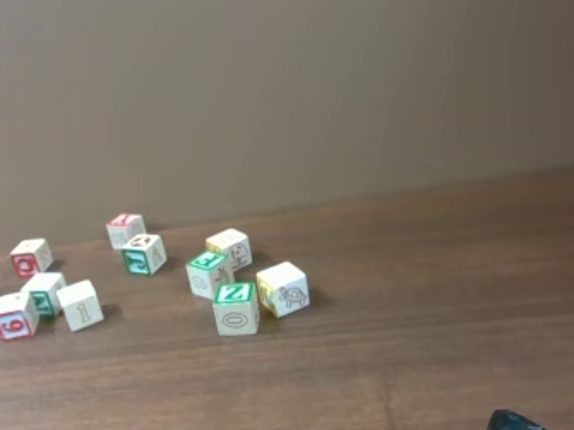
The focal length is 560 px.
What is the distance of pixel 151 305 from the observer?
48.4 cm

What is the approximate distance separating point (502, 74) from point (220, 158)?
298 millimetres

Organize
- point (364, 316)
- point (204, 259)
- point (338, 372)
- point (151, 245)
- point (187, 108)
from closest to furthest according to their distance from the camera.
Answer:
point (338, 372) → point (364, 316) → point (204, 259) → point (151, 245) → point (187, 108)

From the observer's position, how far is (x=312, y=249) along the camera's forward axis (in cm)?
54.0

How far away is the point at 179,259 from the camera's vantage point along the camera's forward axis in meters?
0.556

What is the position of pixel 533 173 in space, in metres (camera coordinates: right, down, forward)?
(0.259, -0.043, 0.630)

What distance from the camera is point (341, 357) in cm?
39.3

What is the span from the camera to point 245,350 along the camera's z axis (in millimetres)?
413

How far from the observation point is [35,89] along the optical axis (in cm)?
55.7

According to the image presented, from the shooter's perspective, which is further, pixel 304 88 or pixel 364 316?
pixel 304 88

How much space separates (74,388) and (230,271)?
0.538 ft

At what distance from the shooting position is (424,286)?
46.0 cm

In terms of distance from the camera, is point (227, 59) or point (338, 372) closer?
point (338, 372)

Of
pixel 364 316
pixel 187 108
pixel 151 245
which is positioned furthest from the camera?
pixel 187 108

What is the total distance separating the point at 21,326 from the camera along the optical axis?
18.02 inches

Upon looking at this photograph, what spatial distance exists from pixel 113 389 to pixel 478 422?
0.241 meters

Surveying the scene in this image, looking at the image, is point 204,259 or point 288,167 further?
point 288,167

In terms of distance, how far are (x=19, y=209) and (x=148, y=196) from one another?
0.503 ft

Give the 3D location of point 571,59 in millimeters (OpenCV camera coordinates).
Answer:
(277, -153, 591)

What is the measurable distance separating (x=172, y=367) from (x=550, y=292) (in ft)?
0.937

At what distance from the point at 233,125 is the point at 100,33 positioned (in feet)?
0.538

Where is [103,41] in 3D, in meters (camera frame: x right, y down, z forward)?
(-0.184, -0.174, 0.544)

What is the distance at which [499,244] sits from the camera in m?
0.507
